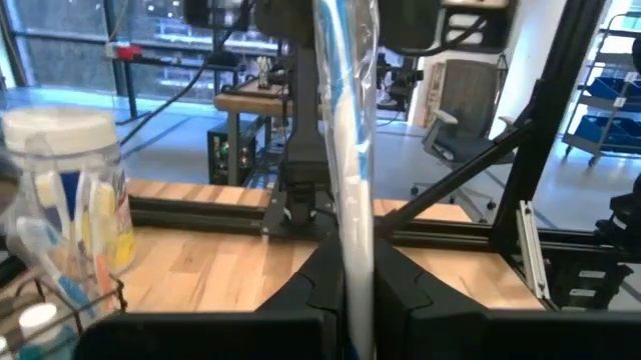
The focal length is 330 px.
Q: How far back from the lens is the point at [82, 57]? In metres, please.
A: 4.103
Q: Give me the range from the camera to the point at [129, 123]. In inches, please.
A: 144.4
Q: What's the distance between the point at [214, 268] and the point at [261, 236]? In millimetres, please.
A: 106
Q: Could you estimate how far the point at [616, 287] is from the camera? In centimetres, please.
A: 58.4
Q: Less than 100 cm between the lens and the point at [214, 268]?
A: yes
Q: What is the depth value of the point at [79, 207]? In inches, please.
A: 11.7
